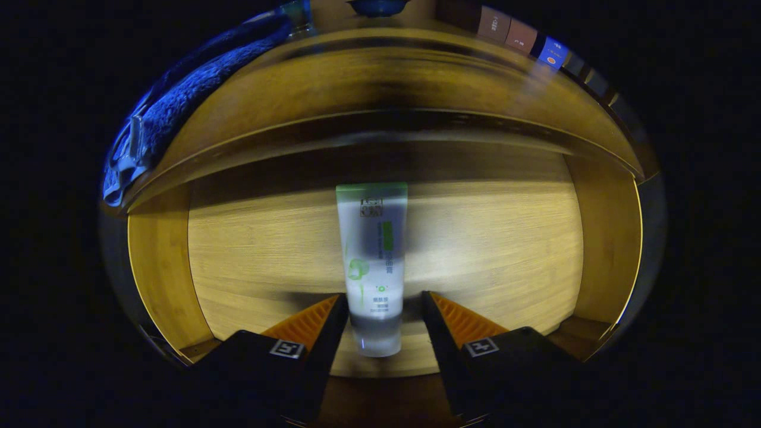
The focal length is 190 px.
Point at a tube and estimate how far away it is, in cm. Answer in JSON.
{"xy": [374, 261], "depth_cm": 10.4}
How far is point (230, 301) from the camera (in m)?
0.135
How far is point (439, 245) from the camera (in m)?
0.131
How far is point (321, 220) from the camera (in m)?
0.130
